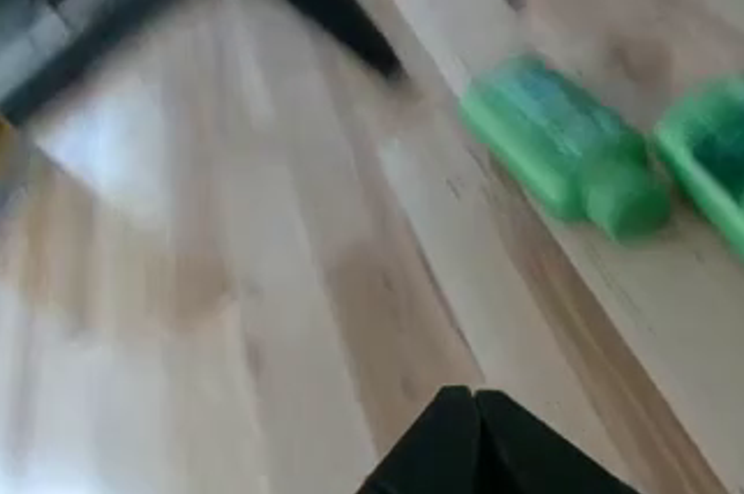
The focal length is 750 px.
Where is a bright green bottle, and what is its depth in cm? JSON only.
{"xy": [574, 153], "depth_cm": 24.0}
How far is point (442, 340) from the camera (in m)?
0.26
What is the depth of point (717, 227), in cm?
22.7
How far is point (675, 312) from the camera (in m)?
0.22
